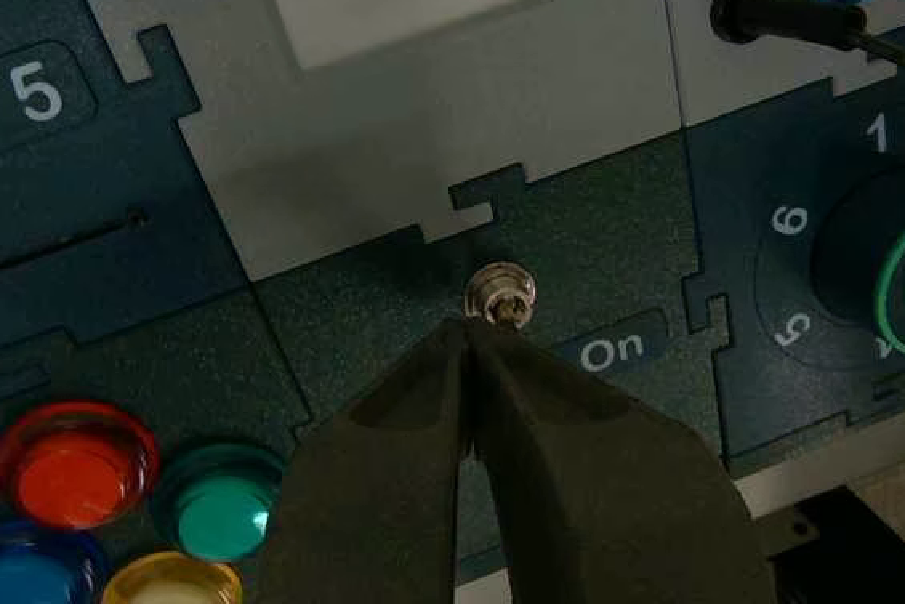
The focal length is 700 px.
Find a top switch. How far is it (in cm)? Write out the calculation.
Location: (500, 292)
Edge pixels: (467, 284), (535, 300)
Size in the image = sqrt((535 - 467)^2 + (300 - 284)^2) = 70 px
True size ≈ 1.6 cm
Distance = focal length * true size / size in the image = 700 * 1.6 / 70 = 16.0 cm
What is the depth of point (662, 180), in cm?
15.7
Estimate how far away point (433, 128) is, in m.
0.142
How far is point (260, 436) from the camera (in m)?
0.161
